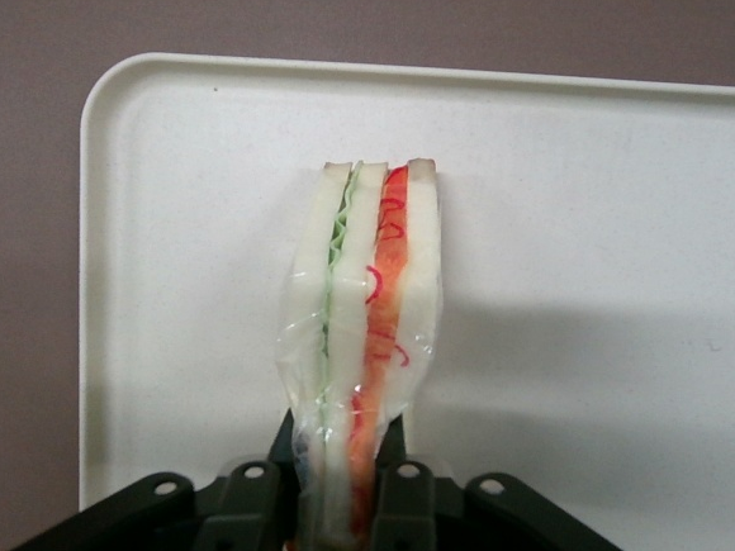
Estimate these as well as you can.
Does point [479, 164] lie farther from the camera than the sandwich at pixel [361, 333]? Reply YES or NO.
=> YES
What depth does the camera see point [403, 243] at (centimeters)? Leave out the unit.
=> 15.2
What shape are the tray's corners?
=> The tray's visible corner is rounded.
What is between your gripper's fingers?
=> A sandwich in clear wrapping is between my gripper's fingers.
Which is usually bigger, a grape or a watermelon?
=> A watermelon is usually much bigger than a grape.
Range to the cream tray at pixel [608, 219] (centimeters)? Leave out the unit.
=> 20.8
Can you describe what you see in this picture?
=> I see my black gripper holding a sandwich with green and orange-red layers in clear plastic, over a pale tray on a brownish surface.
